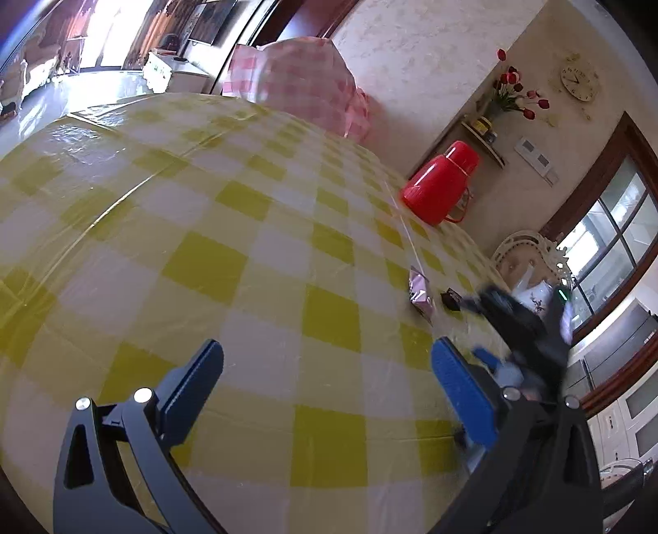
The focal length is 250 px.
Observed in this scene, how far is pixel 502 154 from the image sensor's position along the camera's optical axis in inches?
42.94

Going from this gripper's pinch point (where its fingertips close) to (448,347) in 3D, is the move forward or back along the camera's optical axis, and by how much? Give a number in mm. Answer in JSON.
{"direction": "back", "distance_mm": 33}

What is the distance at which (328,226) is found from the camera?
12.79 inches

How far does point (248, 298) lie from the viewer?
0.184 m

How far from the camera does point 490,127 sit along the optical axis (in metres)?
0.936

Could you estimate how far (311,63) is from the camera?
0.865 m

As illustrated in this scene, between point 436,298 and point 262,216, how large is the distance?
0.277 m

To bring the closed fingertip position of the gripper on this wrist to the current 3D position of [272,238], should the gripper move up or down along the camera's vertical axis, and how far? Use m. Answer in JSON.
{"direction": "up", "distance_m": 0.067}

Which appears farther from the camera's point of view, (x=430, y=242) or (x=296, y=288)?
(x=430, y=242)

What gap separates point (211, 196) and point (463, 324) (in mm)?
397

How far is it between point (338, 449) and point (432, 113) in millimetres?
1343

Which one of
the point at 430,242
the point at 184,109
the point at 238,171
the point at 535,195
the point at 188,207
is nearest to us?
the point at 188,207

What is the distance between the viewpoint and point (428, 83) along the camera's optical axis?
0.951m

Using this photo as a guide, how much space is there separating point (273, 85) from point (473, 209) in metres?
1.246

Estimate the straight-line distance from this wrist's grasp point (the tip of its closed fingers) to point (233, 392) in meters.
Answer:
0.068

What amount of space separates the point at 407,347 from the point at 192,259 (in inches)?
8.68

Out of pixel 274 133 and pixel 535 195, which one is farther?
pixel 535 195

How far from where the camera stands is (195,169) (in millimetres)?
251

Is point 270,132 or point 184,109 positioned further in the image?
point 270,132

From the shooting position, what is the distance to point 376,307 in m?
0.267

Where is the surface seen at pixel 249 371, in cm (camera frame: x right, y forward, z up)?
(-5.0, 14.7, -6.4)

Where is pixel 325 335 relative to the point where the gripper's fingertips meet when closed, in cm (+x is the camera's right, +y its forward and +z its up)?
(-0.2, 7.1, -1.9)

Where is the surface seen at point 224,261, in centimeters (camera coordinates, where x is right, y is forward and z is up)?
(-8.4, 19.5, 0.8)

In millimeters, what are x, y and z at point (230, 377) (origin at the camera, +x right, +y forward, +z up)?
(-60, 137, -65)

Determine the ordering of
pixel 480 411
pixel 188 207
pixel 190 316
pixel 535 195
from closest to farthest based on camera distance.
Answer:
1. pixel 480 411
2. pixel 190 316
3. pixel 188 207
4. pixel 535 195

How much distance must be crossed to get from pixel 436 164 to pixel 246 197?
1.690 ft

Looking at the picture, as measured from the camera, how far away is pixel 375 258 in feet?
1.113
